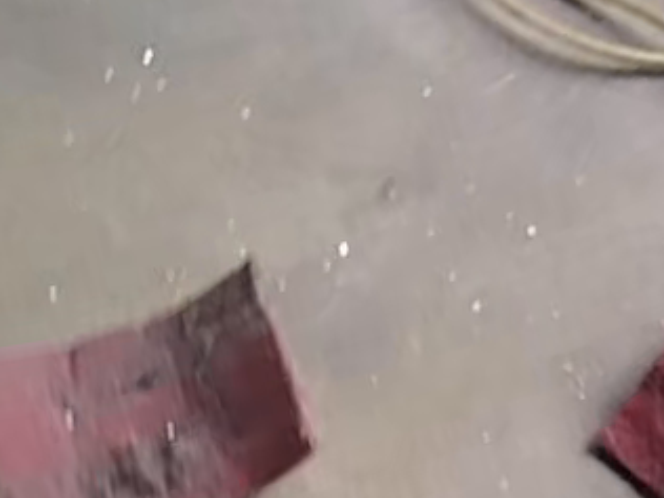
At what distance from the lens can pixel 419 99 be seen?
96.1 centimetres

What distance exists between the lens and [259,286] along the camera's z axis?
866 mm

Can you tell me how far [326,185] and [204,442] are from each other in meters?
0.23

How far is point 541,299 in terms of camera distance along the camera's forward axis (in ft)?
2.85

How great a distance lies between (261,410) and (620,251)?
0.922 feet

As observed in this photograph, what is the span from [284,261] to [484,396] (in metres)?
0.18

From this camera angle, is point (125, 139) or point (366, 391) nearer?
point (366, 391)

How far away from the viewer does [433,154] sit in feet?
3.07

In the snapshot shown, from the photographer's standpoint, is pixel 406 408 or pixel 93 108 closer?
pixel 406 408

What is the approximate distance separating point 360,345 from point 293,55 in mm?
249

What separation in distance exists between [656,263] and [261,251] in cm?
28.1

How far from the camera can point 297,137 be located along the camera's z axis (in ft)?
3.15

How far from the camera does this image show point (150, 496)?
0.81 metres

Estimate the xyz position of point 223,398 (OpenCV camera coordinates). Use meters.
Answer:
(-0.068, 0.095, 0.811)

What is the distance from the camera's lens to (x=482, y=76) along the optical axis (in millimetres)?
966

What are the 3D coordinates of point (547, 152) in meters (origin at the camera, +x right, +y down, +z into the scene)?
(0.159, -0.072, 0.928)

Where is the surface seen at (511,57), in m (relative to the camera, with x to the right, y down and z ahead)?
(0.139, -0.148, 0.972)

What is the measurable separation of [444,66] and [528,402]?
0.28 m

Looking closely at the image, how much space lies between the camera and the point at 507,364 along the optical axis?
33.31 inches

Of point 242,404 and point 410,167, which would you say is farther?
point 410,167

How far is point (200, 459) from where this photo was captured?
80.6 cm
